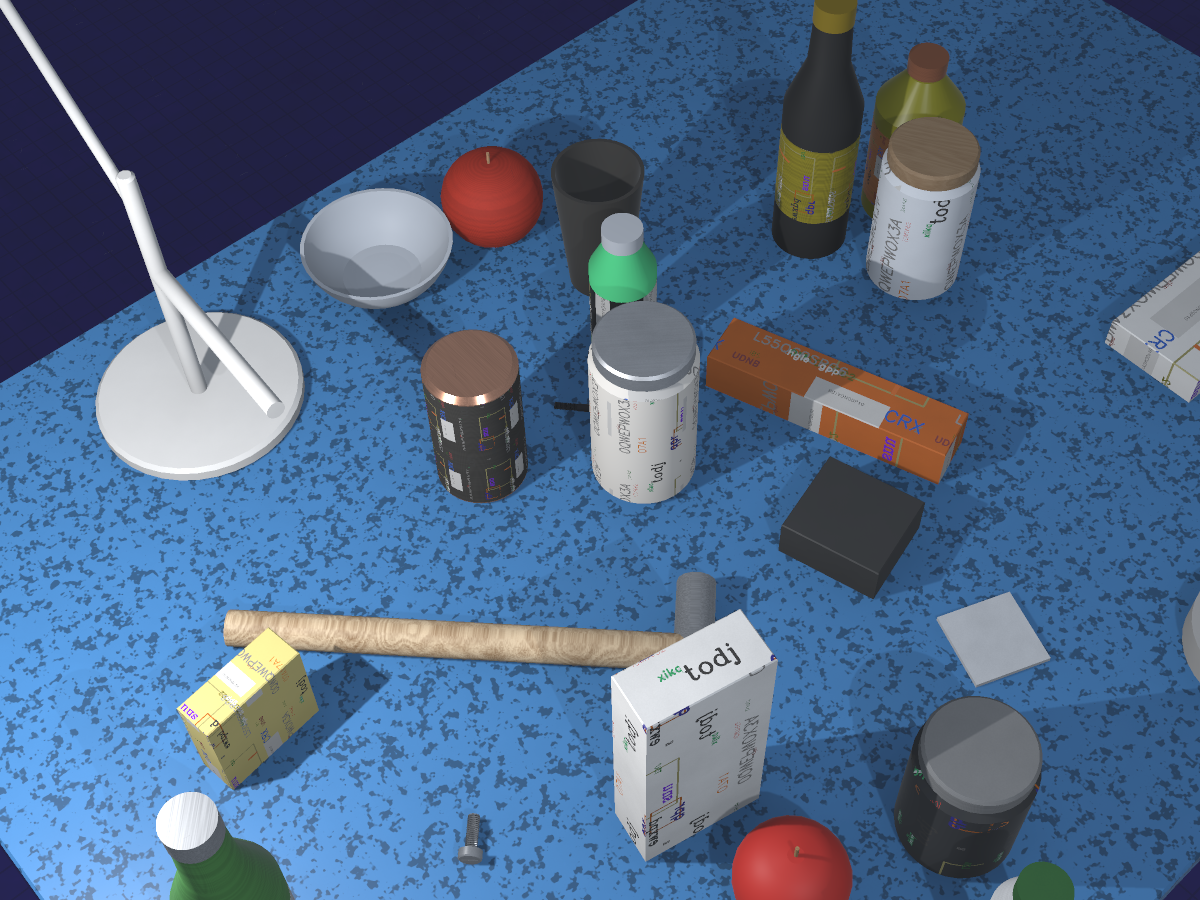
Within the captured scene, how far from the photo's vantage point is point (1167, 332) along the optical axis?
4.016 feet

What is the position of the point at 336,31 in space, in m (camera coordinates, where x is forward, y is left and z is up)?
(2.751, 0.442, 0.703)

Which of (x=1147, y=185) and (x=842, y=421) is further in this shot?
(x=1147, y=185)

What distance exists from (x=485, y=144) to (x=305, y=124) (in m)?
1.304

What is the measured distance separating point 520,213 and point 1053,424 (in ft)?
1.429

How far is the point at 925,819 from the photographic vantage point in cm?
96.2

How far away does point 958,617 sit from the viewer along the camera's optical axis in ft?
3.642

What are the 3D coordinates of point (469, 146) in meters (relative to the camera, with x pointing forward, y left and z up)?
(1.395, 0.111, 0.258)

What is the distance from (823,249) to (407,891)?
1.973 ft

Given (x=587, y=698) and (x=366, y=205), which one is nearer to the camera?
(x=587, y=698)

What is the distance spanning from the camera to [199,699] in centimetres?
100.1

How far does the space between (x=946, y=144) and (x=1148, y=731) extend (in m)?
0.438

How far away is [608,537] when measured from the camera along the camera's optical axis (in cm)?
115.8

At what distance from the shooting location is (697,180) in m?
1.366

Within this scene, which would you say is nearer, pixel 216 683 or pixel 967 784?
pixel 967 784

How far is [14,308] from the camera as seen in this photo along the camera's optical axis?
2399mm

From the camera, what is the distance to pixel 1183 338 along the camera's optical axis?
1.220 metres
